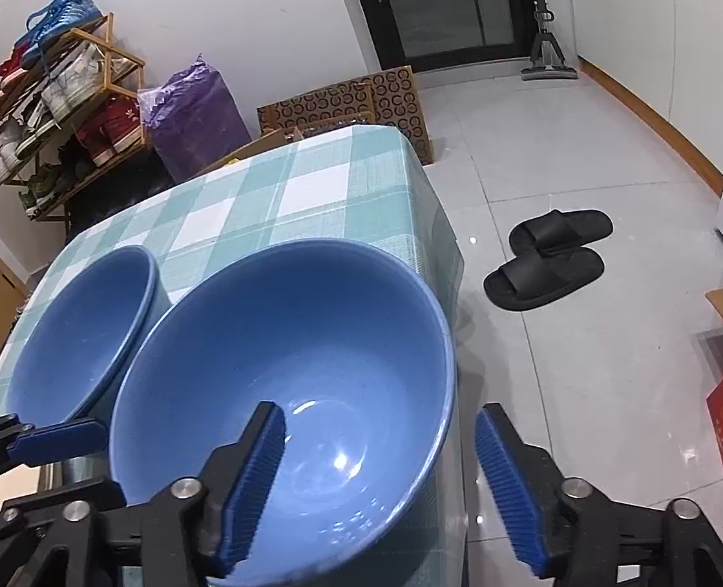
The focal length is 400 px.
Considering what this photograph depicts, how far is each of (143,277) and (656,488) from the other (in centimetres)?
74.0

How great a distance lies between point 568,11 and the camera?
49.97 inches

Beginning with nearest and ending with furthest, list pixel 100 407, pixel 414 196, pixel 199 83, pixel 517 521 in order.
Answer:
pixel 517 521 < pixel 100 407 < pixel 414 196 < pixel 199 83

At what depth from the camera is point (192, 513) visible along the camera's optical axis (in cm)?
6.9

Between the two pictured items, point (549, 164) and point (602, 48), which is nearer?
point (549, 164)

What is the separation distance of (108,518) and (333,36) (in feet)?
4.005

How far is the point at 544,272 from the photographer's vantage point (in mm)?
751

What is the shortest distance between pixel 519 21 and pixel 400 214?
5.585 feet

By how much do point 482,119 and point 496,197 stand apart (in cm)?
51.4

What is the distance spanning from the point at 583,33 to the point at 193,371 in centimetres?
193.6

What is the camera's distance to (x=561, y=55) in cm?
140.3

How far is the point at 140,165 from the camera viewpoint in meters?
1.179

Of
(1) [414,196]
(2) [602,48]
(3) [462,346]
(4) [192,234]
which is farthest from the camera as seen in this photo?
(2) [602,48]

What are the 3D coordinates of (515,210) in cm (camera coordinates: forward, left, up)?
(95.7, -39.4, 21.7)

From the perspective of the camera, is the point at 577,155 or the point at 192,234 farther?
the point at 577,155

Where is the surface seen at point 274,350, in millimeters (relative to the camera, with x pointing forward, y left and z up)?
(232, 52, -34)

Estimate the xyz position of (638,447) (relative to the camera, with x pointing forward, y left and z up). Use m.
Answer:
(0.506, -0.459, -0.252)

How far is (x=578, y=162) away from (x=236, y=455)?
1.242 m

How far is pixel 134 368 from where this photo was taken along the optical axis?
18.6 cm

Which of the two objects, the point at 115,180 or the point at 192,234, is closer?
the point at 192,234

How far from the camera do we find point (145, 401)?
18.4cm

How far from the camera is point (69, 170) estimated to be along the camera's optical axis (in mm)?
1010

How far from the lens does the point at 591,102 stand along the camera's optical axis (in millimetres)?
1257
